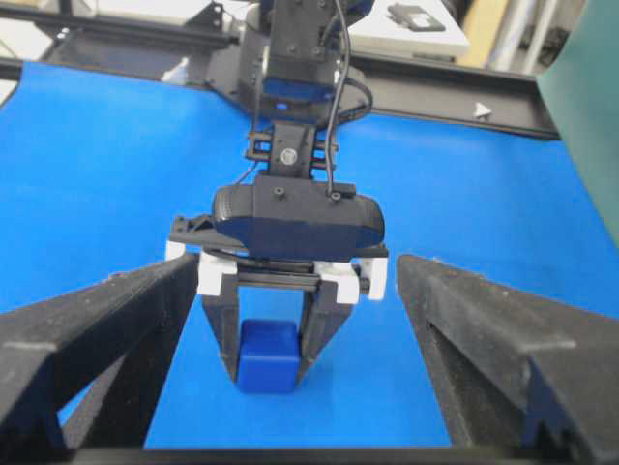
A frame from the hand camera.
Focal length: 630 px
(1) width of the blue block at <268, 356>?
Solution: 4.0 centimeters
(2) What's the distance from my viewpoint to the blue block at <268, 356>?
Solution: 42.0 centimeters
